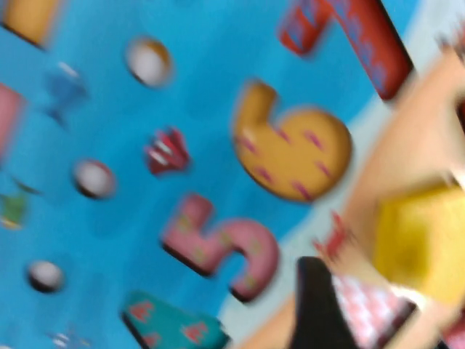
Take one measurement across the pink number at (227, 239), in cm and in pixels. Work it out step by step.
Physical size: about 2.2 cm
Opposite edges: (204, 275), (240, 220)
Size in pixels = sqrt((240 - 204)^2 + (275 - 220)^2) = 66 px
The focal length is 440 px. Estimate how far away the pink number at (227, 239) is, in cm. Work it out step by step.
Distance from the camera = focal length * physical size / size in pixels = 440 * 2.2 / 66 = 14.7 cm
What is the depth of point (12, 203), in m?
0.132
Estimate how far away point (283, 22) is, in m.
0.118
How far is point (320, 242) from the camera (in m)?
0.137
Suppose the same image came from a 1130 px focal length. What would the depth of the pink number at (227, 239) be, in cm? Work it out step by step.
Distance from the camera = focal length * physical size / size in pixels = 1130 * 2.2 / 66 = 37.7 cm
